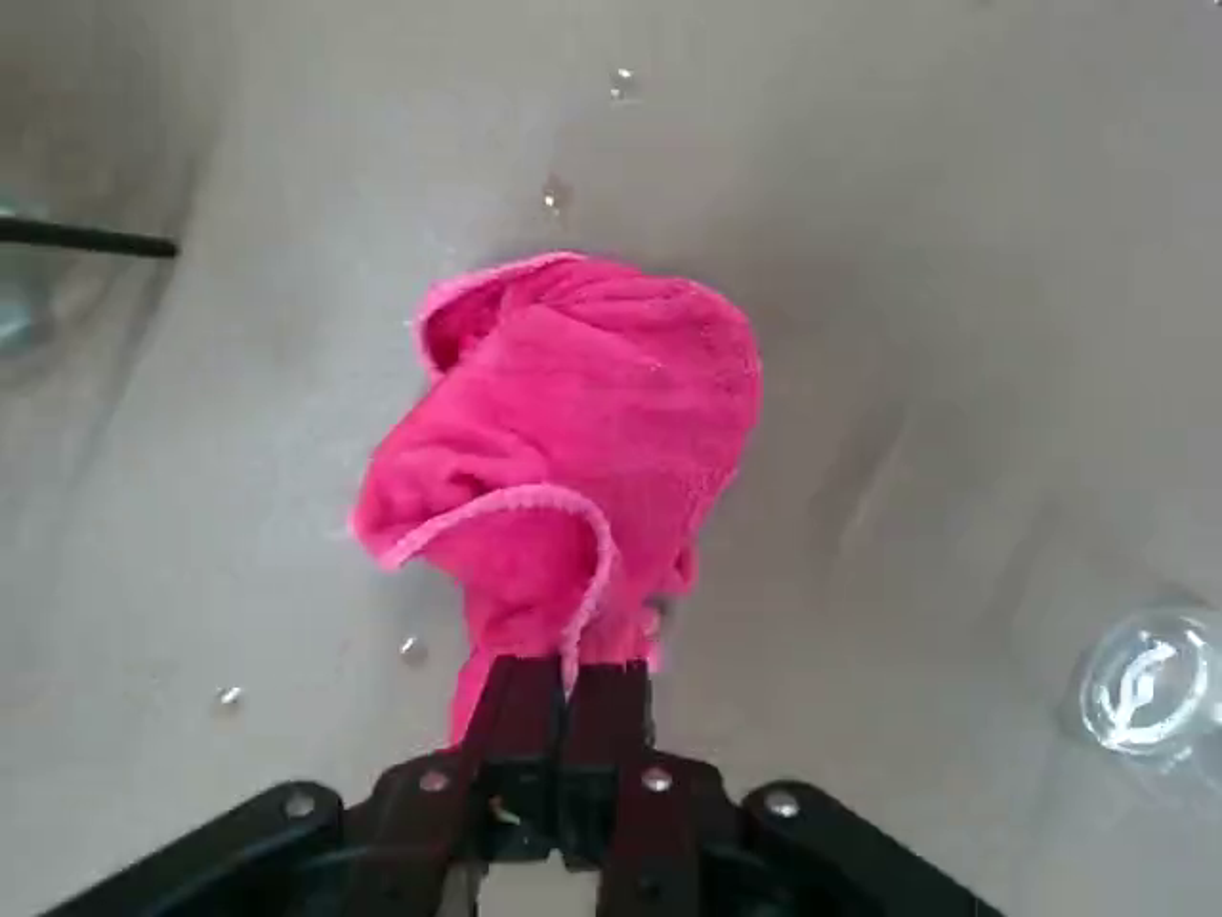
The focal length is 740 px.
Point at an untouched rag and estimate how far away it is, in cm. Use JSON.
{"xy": [566, 453], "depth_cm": 19.5}
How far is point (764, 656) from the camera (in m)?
0.25
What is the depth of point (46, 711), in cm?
23.6
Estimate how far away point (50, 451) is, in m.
0.22
